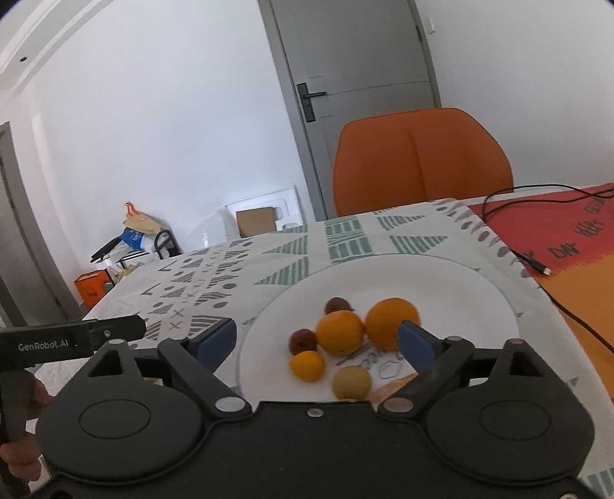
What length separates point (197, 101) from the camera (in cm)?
147.0

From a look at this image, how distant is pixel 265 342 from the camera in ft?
0.744

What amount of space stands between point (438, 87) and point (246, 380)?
176.0 cm

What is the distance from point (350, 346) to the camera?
21.2cm

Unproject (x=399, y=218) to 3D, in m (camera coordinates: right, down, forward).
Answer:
(0.133, -0.056, 0.441)

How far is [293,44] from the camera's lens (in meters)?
1.308

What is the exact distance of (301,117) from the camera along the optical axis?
4.960ft

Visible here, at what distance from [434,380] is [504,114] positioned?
121.1 centimetres

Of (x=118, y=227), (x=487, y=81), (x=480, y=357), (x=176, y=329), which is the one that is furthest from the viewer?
(x=118, y=227)

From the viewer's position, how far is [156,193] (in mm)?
1744

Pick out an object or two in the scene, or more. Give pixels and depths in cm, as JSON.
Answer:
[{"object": "fruit-laden round white plate", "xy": [441, 296], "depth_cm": 23.3}]

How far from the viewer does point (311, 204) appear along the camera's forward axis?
5.721ft

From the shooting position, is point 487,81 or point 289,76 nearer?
point 487,81

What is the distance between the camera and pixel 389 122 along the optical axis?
2.290ft

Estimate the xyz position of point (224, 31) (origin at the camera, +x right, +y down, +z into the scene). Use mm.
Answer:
(-542, -1330, 1261)

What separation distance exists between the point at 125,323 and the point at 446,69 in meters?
1.661

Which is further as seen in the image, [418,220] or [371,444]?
[418,220]

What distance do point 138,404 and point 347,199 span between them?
2.114ft
